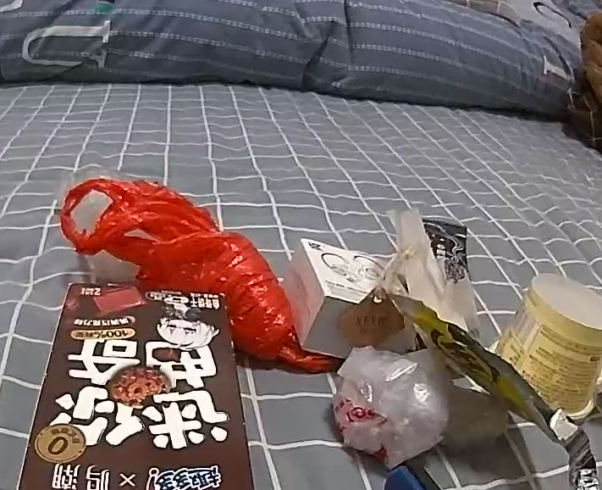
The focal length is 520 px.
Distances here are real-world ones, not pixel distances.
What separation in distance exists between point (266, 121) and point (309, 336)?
19.37 inches

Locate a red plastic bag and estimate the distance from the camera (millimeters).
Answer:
(194, 258), 312 millimeters

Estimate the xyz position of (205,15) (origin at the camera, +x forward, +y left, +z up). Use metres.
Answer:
(0.782, 0.134, 0.376)

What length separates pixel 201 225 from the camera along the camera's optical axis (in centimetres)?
32.4

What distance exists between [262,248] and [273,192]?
0.110m

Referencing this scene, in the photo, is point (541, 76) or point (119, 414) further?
point (541, 76)

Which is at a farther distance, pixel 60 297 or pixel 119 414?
pixel 60 297

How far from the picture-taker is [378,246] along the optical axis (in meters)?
0.452

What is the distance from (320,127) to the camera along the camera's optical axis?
29.80 inches

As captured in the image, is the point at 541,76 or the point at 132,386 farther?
the point at 541,76

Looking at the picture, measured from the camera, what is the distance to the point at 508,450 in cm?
27.2

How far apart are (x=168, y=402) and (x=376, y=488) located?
0.381ft

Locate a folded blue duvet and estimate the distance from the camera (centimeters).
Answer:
[160,20], 77.2 centimeters

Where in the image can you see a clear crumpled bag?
[393,402]

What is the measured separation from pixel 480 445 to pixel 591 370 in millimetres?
89

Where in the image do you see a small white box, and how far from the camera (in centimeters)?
[338, 292], 30.0 centimeters

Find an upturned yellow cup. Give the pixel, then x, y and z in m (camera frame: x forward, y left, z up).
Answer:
(558,342), at (0.285, -0.159, -0.050)

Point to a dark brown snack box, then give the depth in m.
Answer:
(140, 427), 0.196 m

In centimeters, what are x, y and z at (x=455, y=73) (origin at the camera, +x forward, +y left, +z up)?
(92.4, -30.2, 32.6)

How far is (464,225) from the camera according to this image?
498mm

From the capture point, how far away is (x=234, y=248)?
1.049 ft

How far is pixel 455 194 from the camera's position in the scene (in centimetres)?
60.2

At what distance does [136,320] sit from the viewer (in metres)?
0.258
